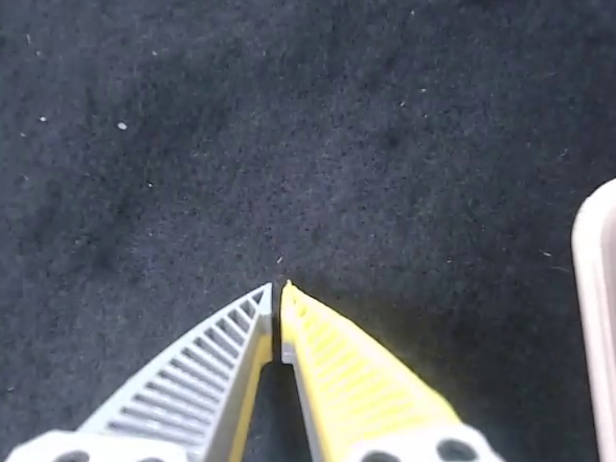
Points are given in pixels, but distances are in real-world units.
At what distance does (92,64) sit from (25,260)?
0.06 metres

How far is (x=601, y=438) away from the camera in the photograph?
0.407ft

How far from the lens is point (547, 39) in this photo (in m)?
0.14

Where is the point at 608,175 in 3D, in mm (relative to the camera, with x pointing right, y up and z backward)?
(83, 16, -133)

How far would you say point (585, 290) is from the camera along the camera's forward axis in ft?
0.42

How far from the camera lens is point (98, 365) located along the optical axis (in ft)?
0.44

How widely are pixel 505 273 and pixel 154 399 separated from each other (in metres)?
0.10

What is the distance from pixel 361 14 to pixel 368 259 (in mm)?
74

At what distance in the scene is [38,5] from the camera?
151 mm

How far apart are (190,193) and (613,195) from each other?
117 millimetres

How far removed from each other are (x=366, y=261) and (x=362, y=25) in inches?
2.79

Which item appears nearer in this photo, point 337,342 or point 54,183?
point 337,342

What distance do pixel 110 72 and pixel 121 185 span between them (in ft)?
0.12

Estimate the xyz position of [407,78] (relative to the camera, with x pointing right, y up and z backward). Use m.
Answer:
(0.029, 0.045, -0.139)

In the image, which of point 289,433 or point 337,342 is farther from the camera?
point 289,433

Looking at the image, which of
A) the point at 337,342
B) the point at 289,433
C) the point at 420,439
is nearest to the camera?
the point at 420,439

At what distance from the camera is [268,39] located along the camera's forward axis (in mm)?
144

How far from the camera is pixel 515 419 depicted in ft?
0.42

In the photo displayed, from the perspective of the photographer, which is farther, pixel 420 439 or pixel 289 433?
pixel 289 433

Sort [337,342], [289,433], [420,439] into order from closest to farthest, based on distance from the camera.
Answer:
[420,439] < [337,342] < [289,433]

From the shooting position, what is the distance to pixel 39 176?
142 millimetres

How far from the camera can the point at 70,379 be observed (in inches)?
5.33

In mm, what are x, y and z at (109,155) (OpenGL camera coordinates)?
(-59, 23, -141)
